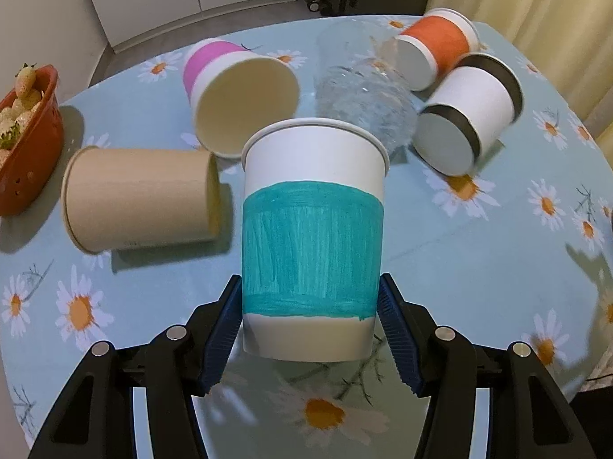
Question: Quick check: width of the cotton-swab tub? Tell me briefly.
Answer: I can't tell, because I don't see any cotton-swab tub.

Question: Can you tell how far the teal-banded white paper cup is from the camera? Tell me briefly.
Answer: 9.4 cm.

